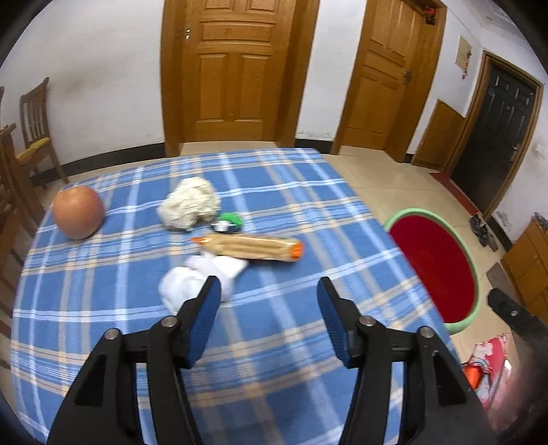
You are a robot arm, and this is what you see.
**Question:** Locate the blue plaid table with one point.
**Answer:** <274, 359>

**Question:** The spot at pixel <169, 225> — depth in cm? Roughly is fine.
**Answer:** Around 21 centimeters.

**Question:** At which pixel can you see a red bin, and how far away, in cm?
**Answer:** <442, 270>, 35 centimeters

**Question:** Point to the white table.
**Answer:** White table not visible.

